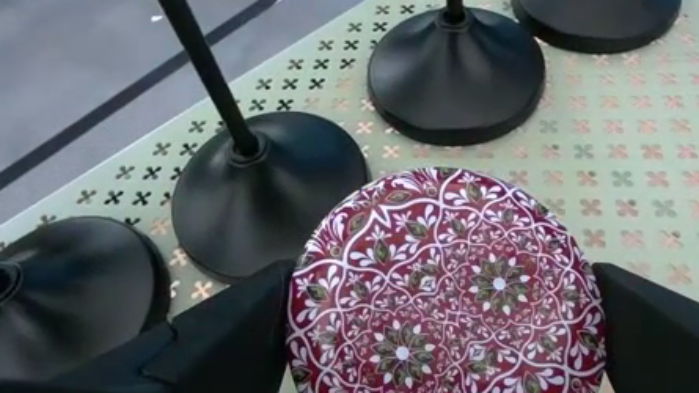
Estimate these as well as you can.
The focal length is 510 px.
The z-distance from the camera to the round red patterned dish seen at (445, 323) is 8.9 centimeters.
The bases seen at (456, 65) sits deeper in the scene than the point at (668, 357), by 10.3 centimeters.
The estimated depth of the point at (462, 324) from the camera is 8.9 centimeters.
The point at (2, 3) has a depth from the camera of 209.5 centimeters.
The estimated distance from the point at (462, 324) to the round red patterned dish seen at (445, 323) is 0.3 centimeters.
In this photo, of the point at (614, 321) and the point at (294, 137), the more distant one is the point at (294, 137).
